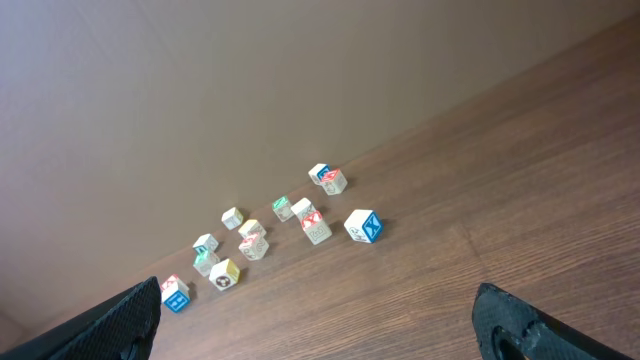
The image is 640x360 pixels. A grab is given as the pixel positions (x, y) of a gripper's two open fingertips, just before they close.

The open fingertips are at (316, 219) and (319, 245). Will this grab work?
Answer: Yes

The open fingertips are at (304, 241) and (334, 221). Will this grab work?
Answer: Yes

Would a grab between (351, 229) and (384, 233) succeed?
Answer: Yes

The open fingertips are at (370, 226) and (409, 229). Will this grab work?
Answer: No

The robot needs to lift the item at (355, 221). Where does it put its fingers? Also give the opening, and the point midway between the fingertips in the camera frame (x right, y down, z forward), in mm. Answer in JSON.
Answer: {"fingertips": [[345, 237], [390, 224]], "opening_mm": 63, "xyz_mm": [63, 66, 409]}

